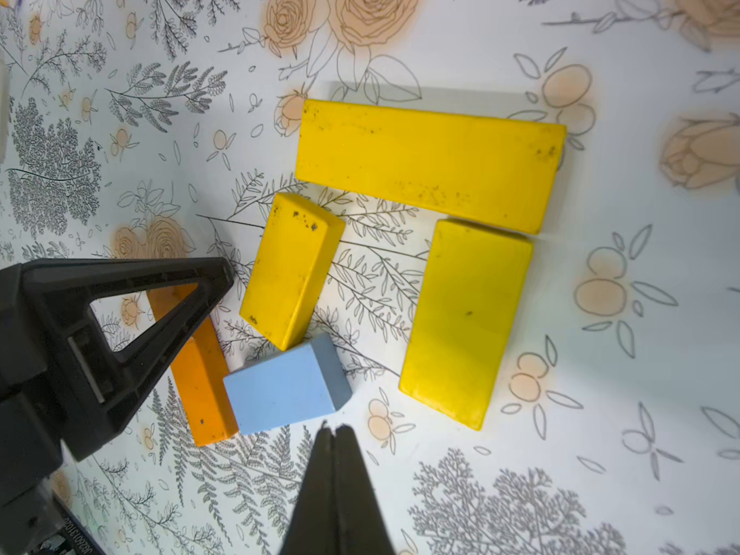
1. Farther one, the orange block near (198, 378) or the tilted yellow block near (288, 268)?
The orange block
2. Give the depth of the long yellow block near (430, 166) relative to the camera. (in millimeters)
Approximately 121 mm
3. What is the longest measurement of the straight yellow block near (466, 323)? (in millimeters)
Approximately 60 mm
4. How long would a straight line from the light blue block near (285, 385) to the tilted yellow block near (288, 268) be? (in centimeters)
Approximately 4.9 cm
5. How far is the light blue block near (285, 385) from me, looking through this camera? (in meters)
Approximately 0.161 m
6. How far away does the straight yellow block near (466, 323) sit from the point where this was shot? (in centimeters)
Approximately 11.9 cm
